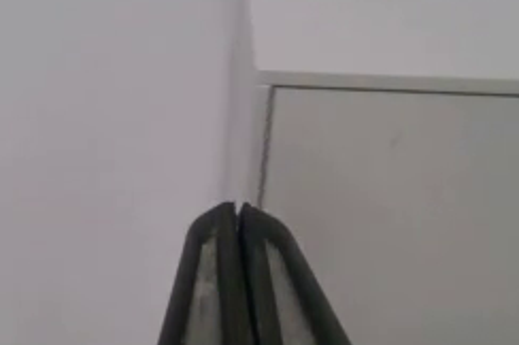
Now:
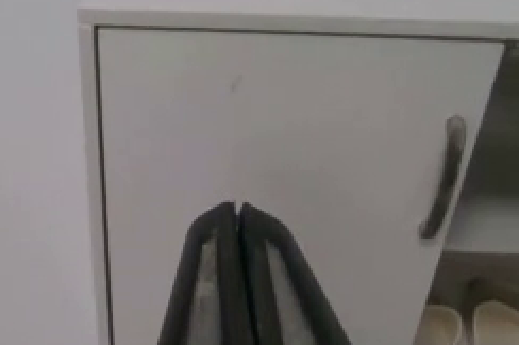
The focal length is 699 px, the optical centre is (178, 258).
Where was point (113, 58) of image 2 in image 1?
[288, 115]
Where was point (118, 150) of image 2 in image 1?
[278, 197]
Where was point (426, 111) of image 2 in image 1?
out of view
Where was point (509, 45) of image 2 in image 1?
out of view
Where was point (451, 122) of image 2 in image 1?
out of view
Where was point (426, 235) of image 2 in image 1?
out of view
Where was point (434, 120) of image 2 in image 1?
out of view
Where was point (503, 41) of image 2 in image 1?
out of view
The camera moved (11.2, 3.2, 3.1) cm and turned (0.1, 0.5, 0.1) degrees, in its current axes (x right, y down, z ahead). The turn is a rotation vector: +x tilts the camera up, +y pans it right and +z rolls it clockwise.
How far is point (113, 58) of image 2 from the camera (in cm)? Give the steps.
In image 1: (288, 115)
Lens distortion: small
Corrected for the turn = (288, 115) rotated by (-0.1, -0.5, -0.1) degrees = (281, 116)
Parallax in x = 281 - 113 = 168 px
Pixels from centre = 281 - 178 = 103 px
Depth = (focal length * move right - pixels from centre * move ahead) / parallax = (699 * 11.2 - 103 * 3.1) / 168 = (7828.8 - 319.3) / 168 = 7509.5 / 168 = 44.7 cm
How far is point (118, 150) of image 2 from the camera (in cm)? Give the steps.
In image 1: (278, 197)
Lens distortion: small
Corrected for the turn = (278, 197) rotated by (-0.1, -0.5, -0.1) degrees = (272, 198)
Parallax in x = 272 - 118 = 154 px
Pixels from centre = 272 - 178 = 94 px
Depth = (focal length * move right - pixels from centre * move ahead) / parallax = (699 * 11.2 - 94 * 3.1) / 154 = (7828.8 - 291.4) / 154 = 7537.4 / 154 = 48.9 cm
